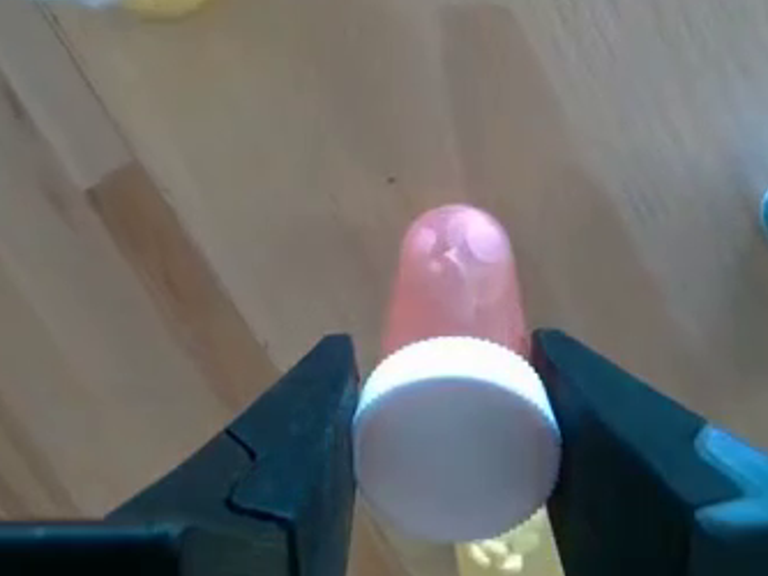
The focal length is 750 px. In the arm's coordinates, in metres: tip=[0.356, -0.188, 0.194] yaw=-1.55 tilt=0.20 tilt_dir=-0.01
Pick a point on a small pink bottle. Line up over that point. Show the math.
Small pink bottle: at (457, 443)
Going straight down, the gripper lands at: (448, 361)
Error right in the image: about -0.002 m
Error up in the image: about -0.002 m
Image right, in the arm's axes = (cos(yaw), sin(yaw)) = (cos(-1.55), sin(-1.55)) = (0.021, -1.000)
Image up, in the arm's axes = (-sin(yaw), cos(yaw)) = (1.000, 0.021)
Move = error right * image right + error up * image up = -0.002 * (0.021, -1.000) + (-0.002) * (1.000, 0.021) = (-0.002, 0.002) m
Goal = tip + move = (0.356, -0.188) + (-0.002, 0.002) = (0.354, -0.186) m
Distance to move = sqrt((-0.002)^2 + 0.002^2) = 0.003 m
Lined up to begin with (within 0.02 m)? 0.003 < 0.02, so yes
